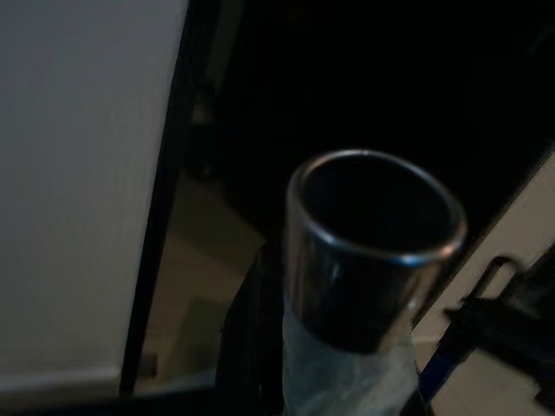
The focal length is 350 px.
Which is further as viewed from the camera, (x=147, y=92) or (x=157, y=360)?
(x=157, y=360)

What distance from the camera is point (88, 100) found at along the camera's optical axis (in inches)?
14.58

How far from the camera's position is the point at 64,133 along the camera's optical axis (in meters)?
0.383

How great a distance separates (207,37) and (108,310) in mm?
459

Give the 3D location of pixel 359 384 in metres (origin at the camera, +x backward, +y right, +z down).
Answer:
(-0.061, 0.015, 0.031)

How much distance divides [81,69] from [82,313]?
39.3 cm

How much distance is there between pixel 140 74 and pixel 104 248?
25.6 centimetres

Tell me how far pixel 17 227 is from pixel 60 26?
0.255 metres

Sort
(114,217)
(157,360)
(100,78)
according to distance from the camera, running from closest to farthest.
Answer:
(100,78) < (114,217) < (157,360)

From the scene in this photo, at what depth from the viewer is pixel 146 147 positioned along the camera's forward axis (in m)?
0.428

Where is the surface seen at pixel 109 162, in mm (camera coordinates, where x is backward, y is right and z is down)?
(-422, -202, -60)

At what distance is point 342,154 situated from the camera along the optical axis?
6.7cm

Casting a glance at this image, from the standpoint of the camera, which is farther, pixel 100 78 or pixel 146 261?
pixel 146 261

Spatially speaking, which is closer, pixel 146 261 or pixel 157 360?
pixel 146 261

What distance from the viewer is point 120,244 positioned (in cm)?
50.2

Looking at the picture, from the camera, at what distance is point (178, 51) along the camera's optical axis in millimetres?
372

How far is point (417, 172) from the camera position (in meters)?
0.067

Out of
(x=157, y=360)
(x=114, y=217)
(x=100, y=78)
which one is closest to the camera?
(x=100, y=78)

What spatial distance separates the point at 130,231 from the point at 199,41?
278mm

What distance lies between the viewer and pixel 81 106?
37.2 centimetres

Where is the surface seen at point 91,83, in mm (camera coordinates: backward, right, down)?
(-362, -194, -136)

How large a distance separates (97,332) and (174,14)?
529mm

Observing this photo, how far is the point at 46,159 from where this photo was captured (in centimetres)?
39.3
